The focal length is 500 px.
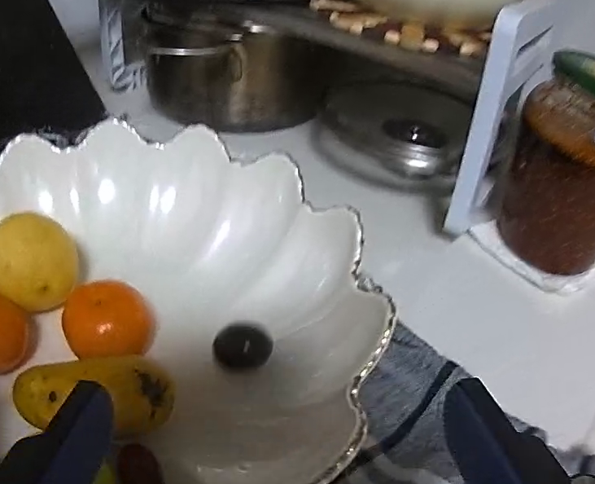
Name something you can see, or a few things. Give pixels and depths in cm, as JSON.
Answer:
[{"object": "white scalloped bowl", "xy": [157, 185], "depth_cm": 31.2}, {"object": "reddish date", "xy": [142, 478], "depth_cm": 18.2}, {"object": "dark plum", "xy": [242, 345], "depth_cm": 25.1}]

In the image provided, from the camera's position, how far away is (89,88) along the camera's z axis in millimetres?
437

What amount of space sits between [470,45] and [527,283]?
0.173m

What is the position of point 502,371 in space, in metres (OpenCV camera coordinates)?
(0.122, 0.076, 0.275)

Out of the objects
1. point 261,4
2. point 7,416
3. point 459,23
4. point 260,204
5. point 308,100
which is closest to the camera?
point 7,416

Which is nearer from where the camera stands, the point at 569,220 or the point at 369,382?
the point at 369,382

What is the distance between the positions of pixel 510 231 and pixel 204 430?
10.17 inches

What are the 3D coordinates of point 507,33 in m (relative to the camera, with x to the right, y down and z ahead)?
(0.119, -0.117, 0.248)

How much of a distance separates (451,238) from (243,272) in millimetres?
168

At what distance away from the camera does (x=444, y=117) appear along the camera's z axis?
17.81 inches

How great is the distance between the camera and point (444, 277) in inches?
13.19

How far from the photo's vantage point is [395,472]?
215 millimetres

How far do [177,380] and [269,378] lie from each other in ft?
0.161

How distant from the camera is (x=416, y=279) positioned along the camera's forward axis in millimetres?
331

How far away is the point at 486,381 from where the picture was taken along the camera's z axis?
0.268m

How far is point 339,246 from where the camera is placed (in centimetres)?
25.2

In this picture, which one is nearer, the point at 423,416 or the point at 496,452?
the point at 496,452

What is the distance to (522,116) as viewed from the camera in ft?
1.021
